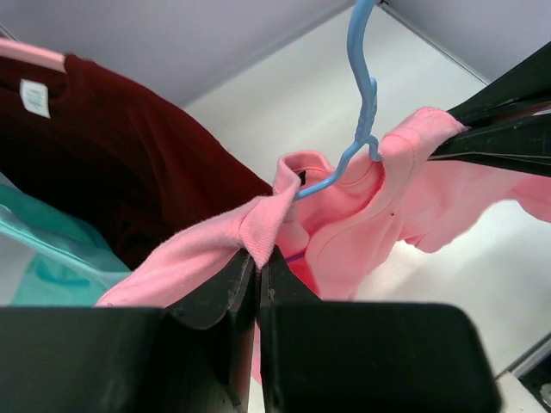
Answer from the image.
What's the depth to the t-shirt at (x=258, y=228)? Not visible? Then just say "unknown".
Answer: 12.8 centimetres.
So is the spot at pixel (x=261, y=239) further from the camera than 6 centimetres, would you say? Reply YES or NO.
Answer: YES.
